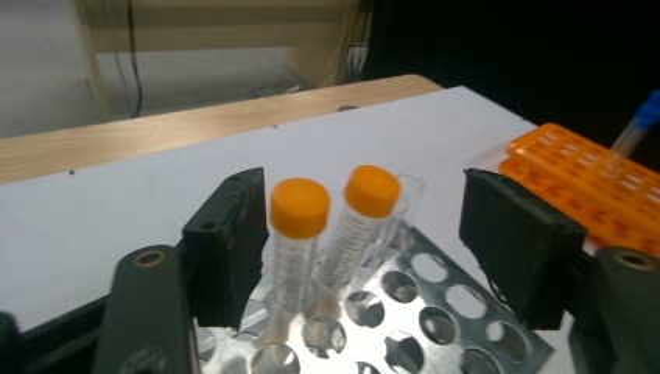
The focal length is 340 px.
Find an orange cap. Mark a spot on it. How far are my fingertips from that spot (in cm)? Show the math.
Where the fingertips would meet: pixel (360, 206), depth ≈ 11.2 cm
Orange cap: pixel (299, 197), depth ≈ 11.4 cm
Ahead = object depth - fingertip depth = 11.4 - 11.2 = 0.2 cm
Right of the fingertips ≈ -2.0 cm
Down from the fingertips ≈ -0.3 cm
Distance = √(ahead² + right² + down²) = √(0.2² + (-2.0)² + (-0.3)²) = 2.0 cm
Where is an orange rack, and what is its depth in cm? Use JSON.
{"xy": [556, 159], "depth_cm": 35.3}
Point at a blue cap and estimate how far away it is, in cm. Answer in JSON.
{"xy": [646, 116], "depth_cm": 29.4}
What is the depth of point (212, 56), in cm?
214.0
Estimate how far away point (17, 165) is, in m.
0.30
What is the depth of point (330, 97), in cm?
52.8
